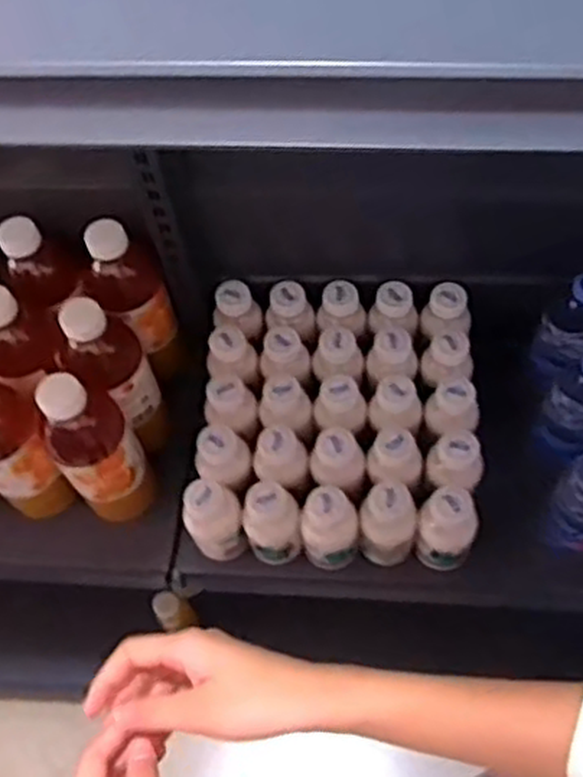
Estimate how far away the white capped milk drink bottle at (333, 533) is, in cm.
83.4
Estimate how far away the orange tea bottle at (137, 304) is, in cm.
88.1
